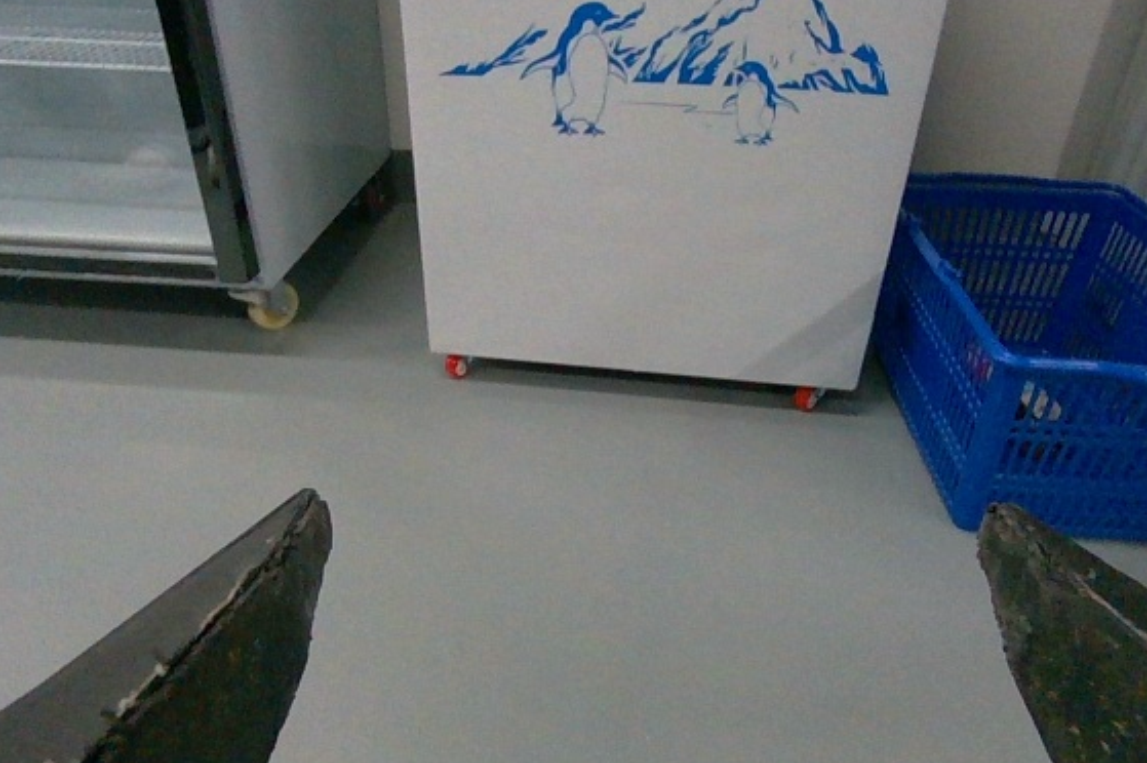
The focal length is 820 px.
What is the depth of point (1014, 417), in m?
0.738
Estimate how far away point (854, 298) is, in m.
0.862
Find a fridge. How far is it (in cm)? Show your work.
Pixel: (669, 50)
Edge pixels: (411, 122), (918, 122)
Size in the image = 918 − 411 = 507 px
Real size ≈ 48.9 cm
Distance from the camera = focal length × real size ÷ size in the image = 820 × 48.9 ÷ 507 = 79.1 cm
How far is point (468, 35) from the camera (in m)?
0.773
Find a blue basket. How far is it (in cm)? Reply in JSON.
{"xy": [1057, 327], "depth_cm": 104.6}
